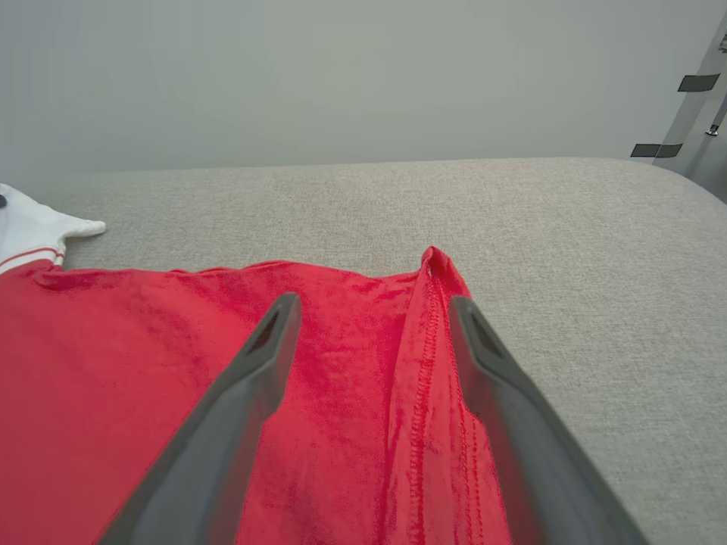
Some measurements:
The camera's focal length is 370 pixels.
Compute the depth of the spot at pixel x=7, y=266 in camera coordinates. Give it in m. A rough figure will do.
About 0.24 m from the camera.
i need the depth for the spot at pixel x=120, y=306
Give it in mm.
Close to 220 mm.
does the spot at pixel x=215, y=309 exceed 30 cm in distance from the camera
Nope.
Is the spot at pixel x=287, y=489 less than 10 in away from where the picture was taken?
Yep.
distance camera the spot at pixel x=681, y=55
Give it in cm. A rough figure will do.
43 cm from the camera.
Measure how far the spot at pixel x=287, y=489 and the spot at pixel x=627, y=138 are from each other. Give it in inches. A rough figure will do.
24 in
